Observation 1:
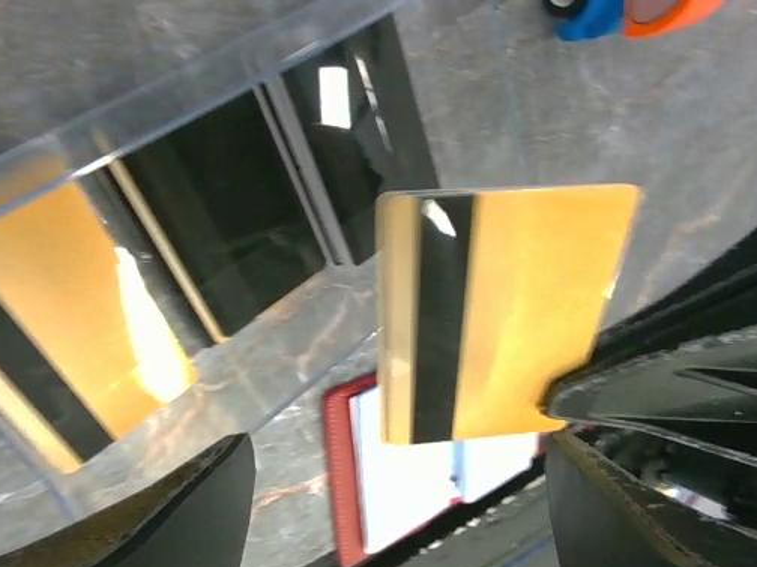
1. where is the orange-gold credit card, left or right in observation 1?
right
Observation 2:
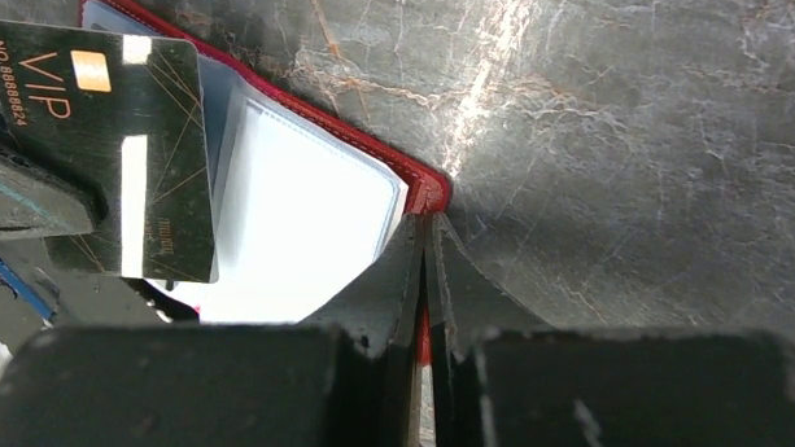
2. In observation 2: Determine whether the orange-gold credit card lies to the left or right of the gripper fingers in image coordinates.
left
